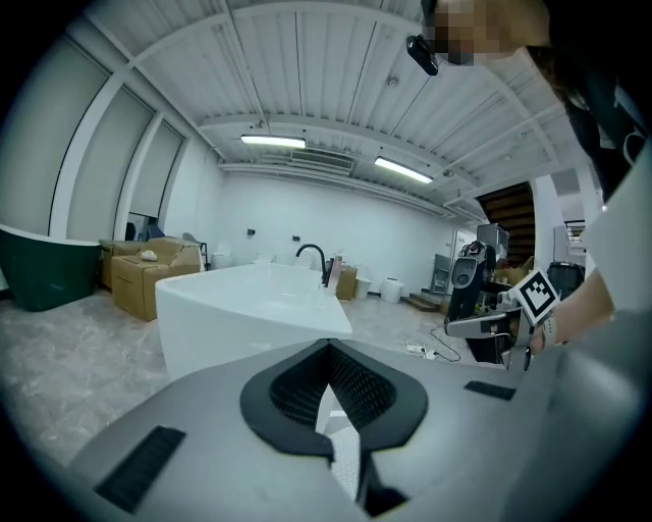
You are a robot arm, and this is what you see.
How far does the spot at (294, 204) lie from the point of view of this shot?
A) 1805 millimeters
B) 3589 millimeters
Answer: B) 3589 millimeters
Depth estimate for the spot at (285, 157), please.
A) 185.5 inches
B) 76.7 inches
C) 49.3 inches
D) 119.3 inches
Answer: D) 119.3 inches
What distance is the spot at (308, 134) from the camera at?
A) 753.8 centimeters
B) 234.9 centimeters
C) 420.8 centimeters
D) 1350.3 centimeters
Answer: B) 234.9 centimeters
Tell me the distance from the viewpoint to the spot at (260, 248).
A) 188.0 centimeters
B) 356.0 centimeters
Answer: B) 356.0 centimeters
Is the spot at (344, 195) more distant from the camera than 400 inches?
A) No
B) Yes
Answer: A) No
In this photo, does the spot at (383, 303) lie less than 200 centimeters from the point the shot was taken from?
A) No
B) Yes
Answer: A) No
